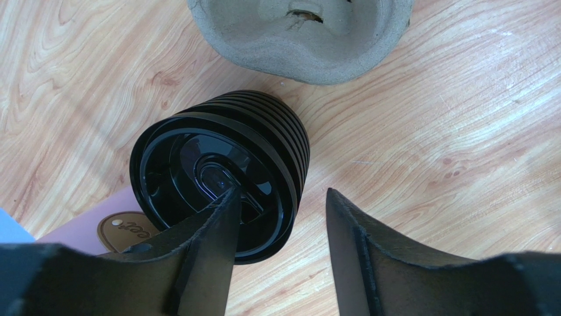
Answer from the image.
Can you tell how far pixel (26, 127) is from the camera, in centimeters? 28.2
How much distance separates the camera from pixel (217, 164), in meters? 0.151
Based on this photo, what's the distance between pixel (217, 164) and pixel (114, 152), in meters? 0.170
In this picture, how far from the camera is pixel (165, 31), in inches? 8.3
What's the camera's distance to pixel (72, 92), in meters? 0.253
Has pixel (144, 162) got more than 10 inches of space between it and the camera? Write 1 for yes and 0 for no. 0
